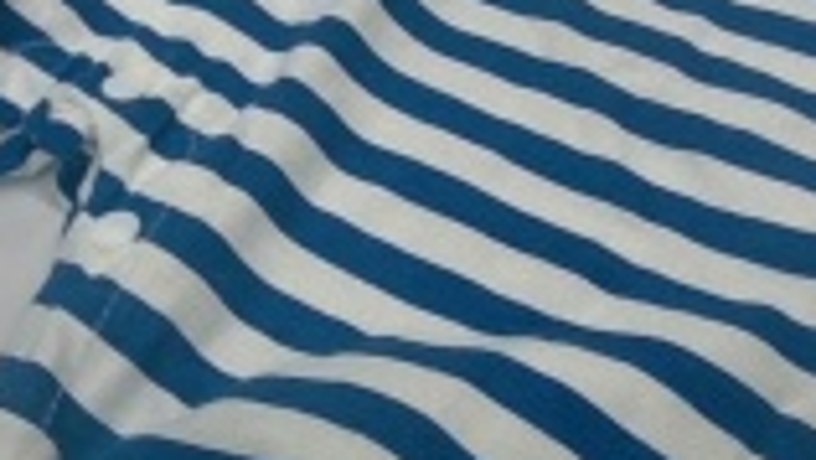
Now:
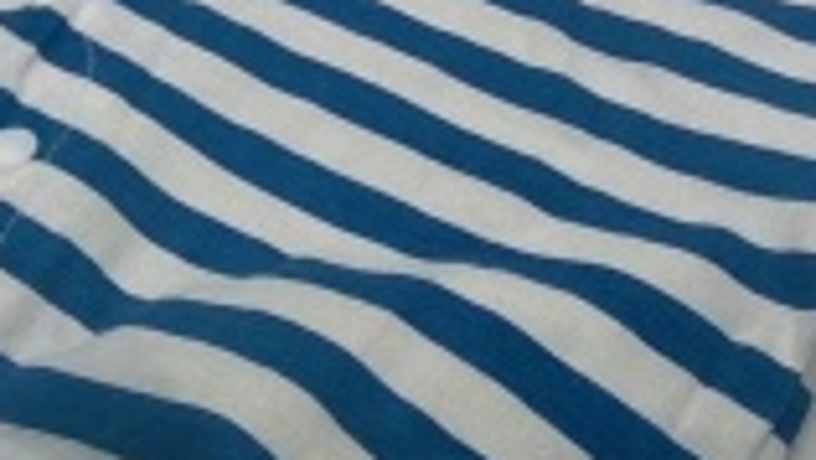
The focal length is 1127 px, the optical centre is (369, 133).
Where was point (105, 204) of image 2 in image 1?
[200, 282]
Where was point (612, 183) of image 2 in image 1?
[664, 263]
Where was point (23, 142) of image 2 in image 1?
[127, 224]
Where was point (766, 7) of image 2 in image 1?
[804, 100]
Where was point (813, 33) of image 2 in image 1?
out of view
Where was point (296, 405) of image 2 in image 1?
out of view
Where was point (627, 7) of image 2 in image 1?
[673, 98]
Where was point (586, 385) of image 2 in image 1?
[645, 452]
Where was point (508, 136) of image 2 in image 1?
[567, 220]
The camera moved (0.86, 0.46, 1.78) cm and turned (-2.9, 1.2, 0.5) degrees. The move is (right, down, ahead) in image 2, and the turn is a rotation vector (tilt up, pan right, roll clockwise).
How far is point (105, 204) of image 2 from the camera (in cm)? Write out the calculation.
Match in image 1: (200, 282)
Lens distortion: small
Corrected for the turn = (200, 282) rotated by (2.9, -1.2, -0.5) degrees = (178, 226)
Parallax in x = 178 − 105 = 73 px
Pixels from centre = 178 − 369 = -191 px
Depth = (focal length × move right − pixels from centre × move ahead) / parallax = (1127 × 0.86 − (-191) × 1.78) / 73 = (969.22 − (-339.98)) / 73 = 1309.2 / 73 = 17.9 cm
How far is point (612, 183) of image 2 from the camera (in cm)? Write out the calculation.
Match in image 1: (664, 263)
Lens distortion: small
Corrected for the turn = (664, 263) rotated by (2.9, -1.2, -0.5) degrees = (639, 203)
Parallax in x = 639 − 612 = 27 px
Pixels from centre = 639 − 369 = 270 px
Depth = (focal length × move right − pixels from centre × move ahead) / parallax = (1127 × 0.86 − 270 × 1.78) / 27 = (969.22 − 480.6) / 27 = 488.62 / 27 = 18.1 cm
